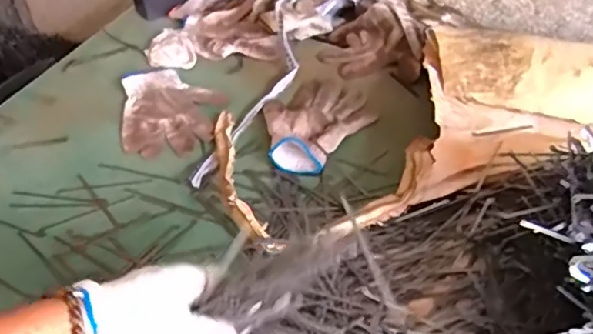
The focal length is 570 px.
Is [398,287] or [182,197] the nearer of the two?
[398,287]

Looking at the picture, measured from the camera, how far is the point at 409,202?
62.6 cm

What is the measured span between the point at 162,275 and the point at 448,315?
0.948ft

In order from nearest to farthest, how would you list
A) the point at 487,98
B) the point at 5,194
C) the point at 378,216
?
the point at 378,216 → the point at 5,194 → the point at 487,98

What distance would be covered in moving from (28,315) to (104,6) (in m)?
1.129

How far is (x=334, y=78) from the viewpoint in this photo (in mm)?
840

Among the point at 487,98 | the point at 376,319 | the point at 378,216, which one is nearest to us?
the point at 376,319

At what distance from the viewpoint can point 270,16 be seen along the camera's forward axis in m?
0.901

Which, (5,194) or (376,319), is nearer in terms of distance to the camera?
(376,319)

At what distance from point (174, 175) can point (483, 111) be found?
408 millimetres

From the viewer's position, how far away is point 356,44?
89.5cm

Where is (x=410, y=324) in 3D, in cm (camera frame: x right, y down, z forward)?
(10.7, 14.7, 53.5)

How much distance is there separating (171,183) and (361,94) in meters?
0.288

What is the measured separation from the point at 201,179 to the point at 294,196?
0.116 m

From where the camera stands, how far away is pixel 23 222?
2.114 ft

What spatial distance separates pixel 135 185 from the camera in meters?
0.689

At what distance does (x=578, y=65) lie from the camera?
75.8 centimetres

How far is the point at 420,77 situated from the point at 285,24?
0.217 meters

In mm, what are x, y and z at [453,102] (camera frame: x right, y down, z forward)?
(202, -82, 734)

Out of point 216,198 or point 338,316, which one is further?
point 216,198

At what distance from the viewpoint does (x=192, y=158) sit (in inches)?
28.30

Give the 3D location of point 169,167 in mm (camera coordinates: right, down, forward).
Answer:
(-158, 0, 709)

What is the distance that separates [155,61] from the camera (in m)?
0.867
